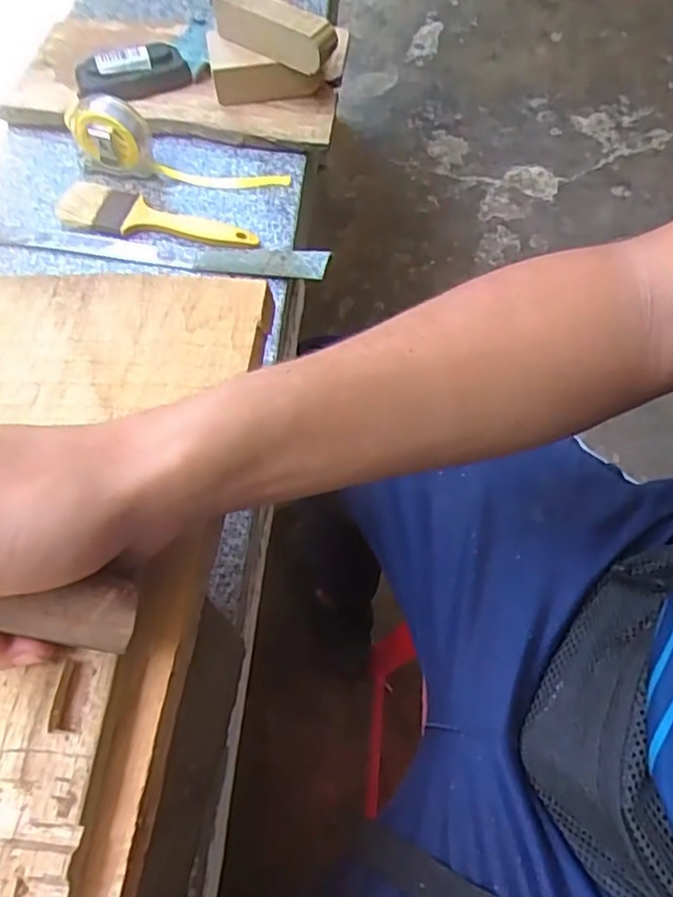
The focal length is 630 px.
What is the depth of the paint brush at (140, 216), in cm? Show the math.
Opposite edges: (57, 205), (256, 235)
Actual span parallel to the image plane ~ 17.2 cm
Apparent span = sqrt((256 - 57)**2 + (235 - 205)**2) = 201 px
Depth = focal length * actual span / apparent span = 630 * 17.2 / 201 = 53.9 cm
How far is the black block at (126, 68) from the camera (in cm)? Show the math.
Opposite edges: (77, 84), (187, 63)
Actual span parallel to the image plane ~ 10.9 cm
Apparent span = sqrt((187 - 77)**2 + (84 - 63)**2) = 112 px
Depth = focal length * actual span / apparent span = 630 * 10.9 / 112 = 61.3 cm
